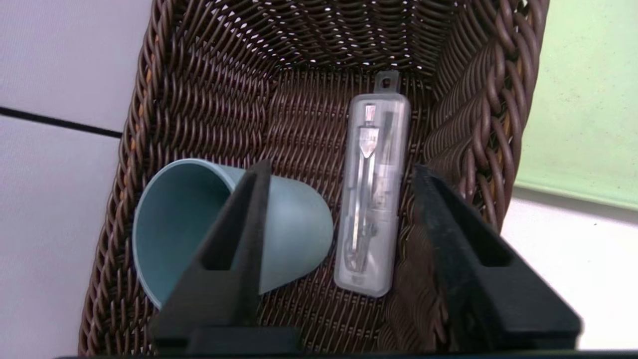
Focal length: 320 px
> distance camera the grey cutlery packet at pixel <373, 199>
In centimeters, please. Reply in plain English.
Looking through the camera, the grey cutlery packet at pixel <373, 199> is about 21 cm away.
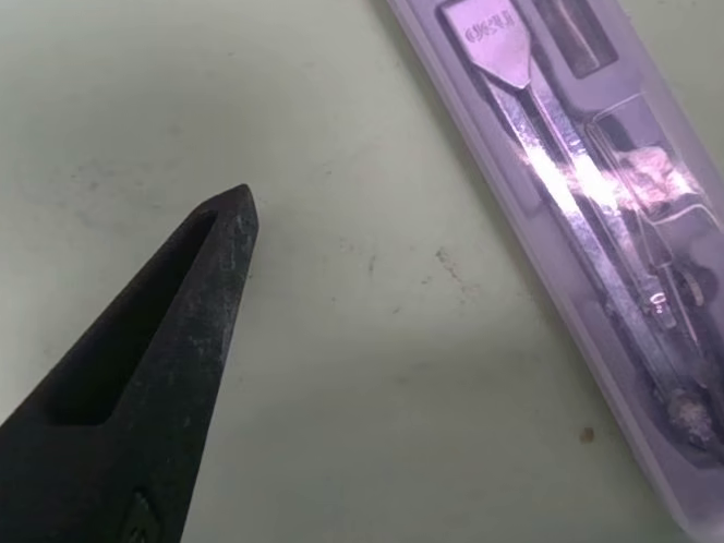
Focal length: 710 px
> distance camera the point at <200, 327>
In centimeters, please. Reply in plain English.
Looking through the camera, the point at <200, 327> is about 10 cm away.
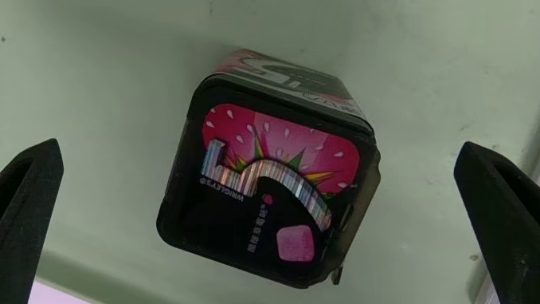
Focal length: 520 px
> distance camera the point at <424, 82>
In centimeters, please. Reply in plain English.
Looking through the camera, the point at <424, 82> is about 19 cm away.
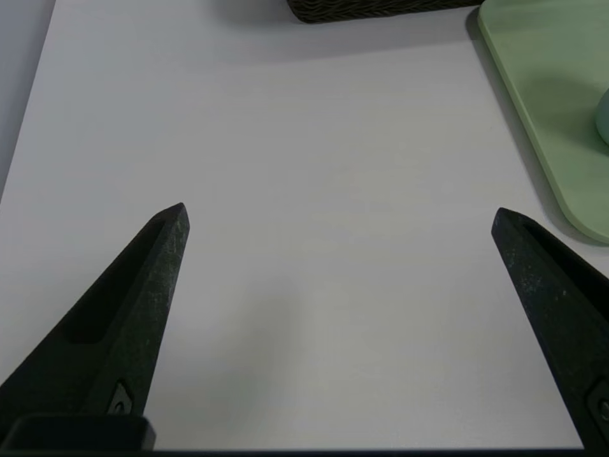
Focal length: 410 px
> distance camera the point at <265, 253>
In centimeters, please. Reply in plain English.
Looking through the camera, the point at <265, 253> is about 29 cm away.
